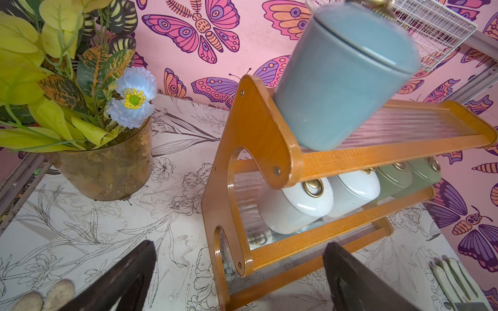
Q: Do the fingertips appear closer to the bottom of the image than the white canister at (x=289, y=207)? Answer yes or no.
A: Yes
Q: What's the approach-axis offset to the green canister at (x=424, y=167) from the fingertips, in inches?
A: Roughly 7.9 in
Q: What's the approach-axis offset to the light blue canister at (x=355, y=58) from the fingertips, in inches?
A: Roughly 1.8 in
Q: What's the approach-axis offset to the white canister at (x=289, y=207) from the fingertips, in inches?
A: Roughly 3.4 in
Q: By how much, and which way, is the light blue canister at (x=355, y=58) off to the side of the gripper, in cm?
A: Right: 6.4 cm
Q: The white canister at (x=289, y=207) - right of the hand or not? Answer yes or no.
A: Yes
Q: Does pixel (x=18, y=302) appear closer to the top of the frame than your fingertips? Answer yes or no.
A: No
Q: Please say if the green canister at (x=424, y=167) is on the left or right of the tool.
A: Right
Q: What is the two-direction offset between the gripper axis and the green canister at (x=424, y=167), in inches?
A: Right: 12.8 in and down: 2.9 in
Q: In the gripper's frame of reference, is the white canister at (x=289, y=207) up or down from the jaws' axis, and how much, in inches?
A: Down: 2.1 in
